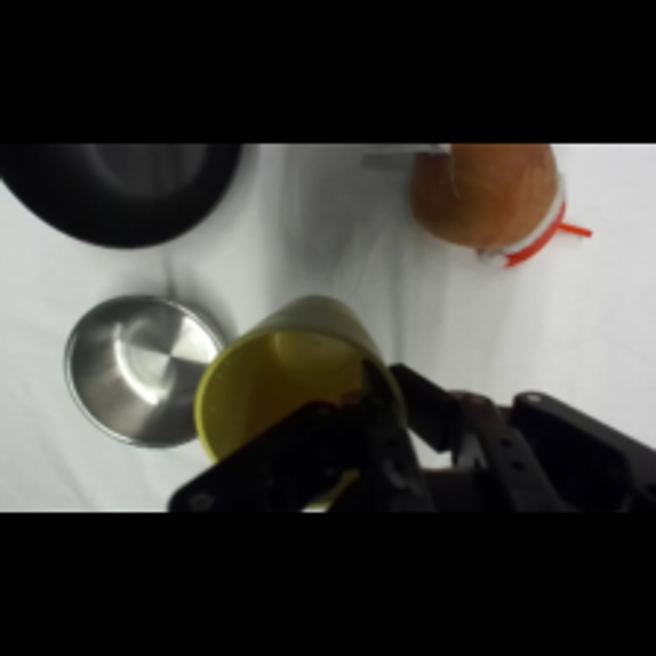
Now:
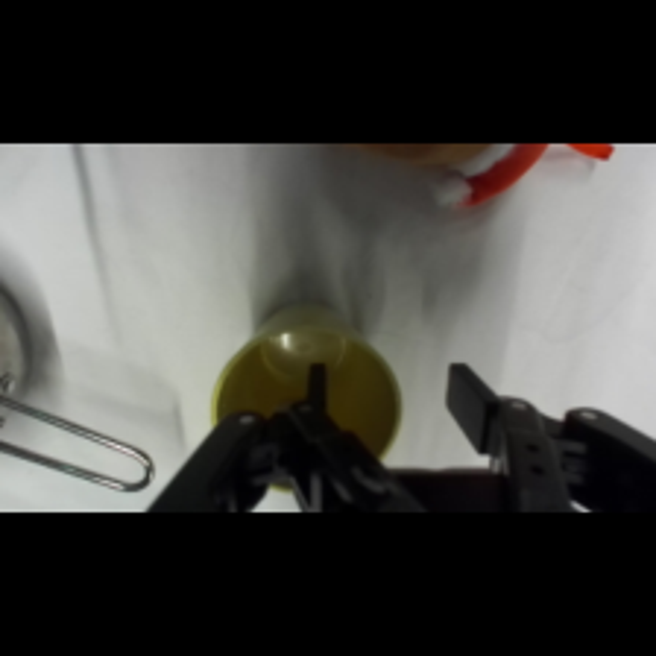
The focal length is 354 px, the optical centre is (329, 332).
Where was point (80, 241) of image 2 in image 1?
[264, 292]
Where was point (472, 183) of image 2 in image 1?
[509, 257]
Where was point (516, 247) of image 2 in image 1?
[535, 289]
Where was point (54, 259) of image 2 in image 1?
[246, 303]
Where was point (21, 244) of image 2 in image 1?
[228, 295]
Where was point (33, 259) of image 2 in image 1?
[234, 304]
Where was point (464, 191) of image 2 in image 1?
[503, 261]
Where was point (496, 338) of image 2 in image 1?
[523, 347]
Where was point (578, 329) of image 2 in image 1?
[577, 340]
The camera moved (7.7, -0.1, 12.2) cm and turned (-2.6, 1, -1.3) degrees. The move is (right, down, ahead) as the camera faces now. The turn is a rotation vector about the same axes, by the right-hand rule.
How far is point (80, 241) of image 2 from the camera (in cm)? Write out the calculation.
Same point in image 1: (264, 292)
Lens distortion: small
With the camera's turn undone = (264, 292) rotated by (2.6, -1, 1.3) degrees = (258, 274)
Disparity in x = 258 - 80 = 178 px
Pixels from centre = 258 - 329 = -71 px
Depth = (focal length * move right - pixels from centre * move ahead) / disparity = (354 * 7.7 - (-71) * 12.2) / 178 = (2725.8 - (-866.2)) / 178 = 3592 / 178 = 20.2 cm
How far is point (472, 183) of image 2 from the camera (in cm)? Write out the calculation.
Same point in image 1: (509, 257)
Lens distortion: small
With the camera's turn undone = (509, 257) rotated by (2.6, -1, 1.3) degrees = (505, 245)
Disparity in y = 245 - 183 = 62 px
Pixels from centre = 245 - 332 = -87 px
Depth = (focal length * move down - pixels from centre * move ahead) / disparity = (354 * (-0.1) - (-87) * 12.2) / 62 = (-35.4 - (-1061.4)) / 62 = 1026 / 62 = 16.5 cm
